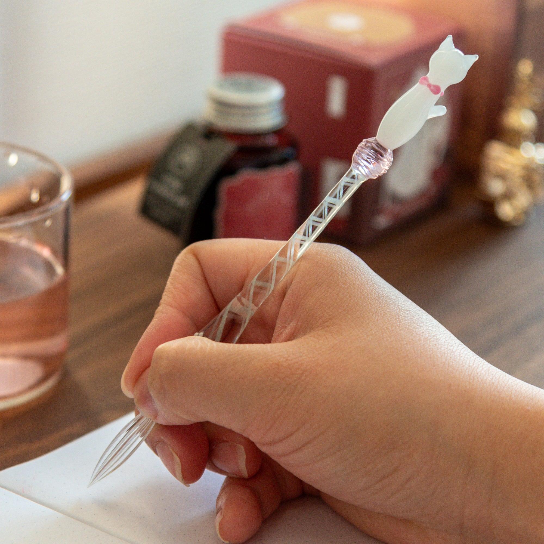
Prompt: Compare the depth of the twisted glass shaft near (x=263, y=282) and the ink bottle near (x=250, y=165); which is closer to the camera?
Response: Of the two, the twisted glass shaft near (x=263, y=282) and the ink bottle near (x=250, y=165), the one nearest the camera is the twisted glass shaft.

Prompt: Between the silver metal bottle cap near (x=245, y=103) and point (x=538, y=252), what's the distance?
Response: The distance from the silver metal bottle cap near (x=245, y=103) to point (x=538, y=252) is 16.3 centimetres.

Prompt: If you measured from the camera, how much farther would the silver metal bottle cap near (x=245, y=103) be than the white cat figure on pen near (x=423, y=96)?
Response: The depth offset of the silver metal bottle cap near (x=245, y=103) relative to the white cat figure on pen near (x=423, y=96) is 17.9 centimetres.

Prompt: I want to know how far point (x=102, y=12) is from the camera.
Response: Point (x=102, y=12) has a depth from the camera of 59.7 centimetres.

